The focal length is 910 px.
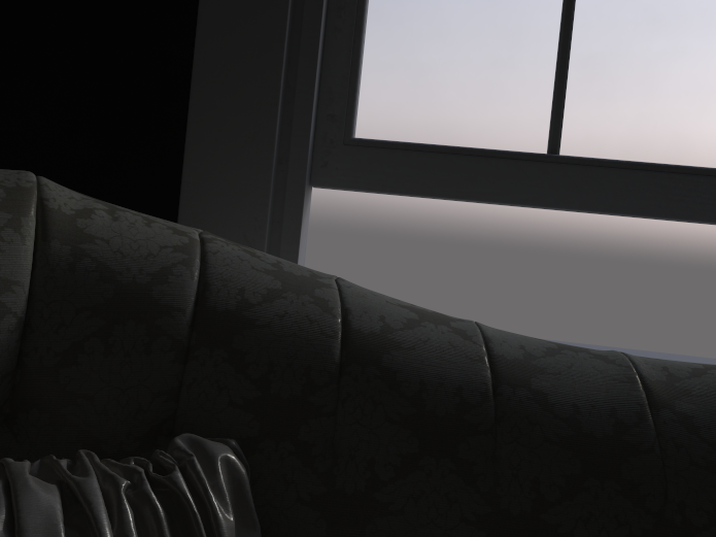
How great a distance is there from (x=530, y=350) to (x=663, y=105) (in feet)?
2.39

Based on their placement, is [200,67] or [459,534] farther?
[200,67]

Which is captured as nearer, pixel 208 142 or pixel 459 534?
pixel 459 534

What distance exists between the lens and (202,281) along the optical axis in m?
1.24

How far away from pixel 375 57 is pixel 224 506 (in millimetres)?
1075

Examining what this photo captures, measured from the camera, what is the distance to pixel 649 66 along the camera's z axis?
179cm

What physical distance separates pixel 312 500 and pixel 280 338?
21cm

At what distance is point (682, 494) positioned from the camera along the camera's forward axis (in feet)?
3.83

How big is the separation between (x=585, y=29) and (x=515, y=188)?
34cm

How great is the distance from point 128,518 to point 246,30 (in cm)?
107

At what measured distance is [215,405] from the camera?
3.82 ft

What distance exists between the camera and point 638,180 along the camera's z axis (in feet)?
5.80

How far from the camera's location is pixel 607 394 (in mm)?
1247

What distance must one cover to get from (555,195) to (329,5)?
0.58 metres

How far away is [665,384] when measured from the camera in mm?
1275

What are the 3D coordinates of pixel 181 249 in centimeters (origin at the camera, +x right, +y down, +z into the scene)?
(-25, -3, 126)

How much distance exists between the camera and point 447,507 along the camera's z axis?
1.15 meters

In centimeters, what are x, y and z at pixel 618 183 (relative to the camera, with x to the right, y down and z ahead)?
(49, -16, 177)

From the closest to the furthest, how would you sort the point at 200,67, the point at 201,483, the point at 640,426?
1. the point at 201,483
2. the point at 640,426
3. the point at 200,67

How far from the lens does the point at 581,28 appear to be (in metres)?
1.79

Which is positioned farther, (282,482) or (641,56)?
(641,56)

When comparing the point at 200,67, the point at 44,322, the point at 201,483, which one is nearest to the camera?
the point at 201,483

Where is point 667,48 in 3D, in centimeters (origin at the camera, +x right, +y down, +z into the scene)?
(59, -42, 178)
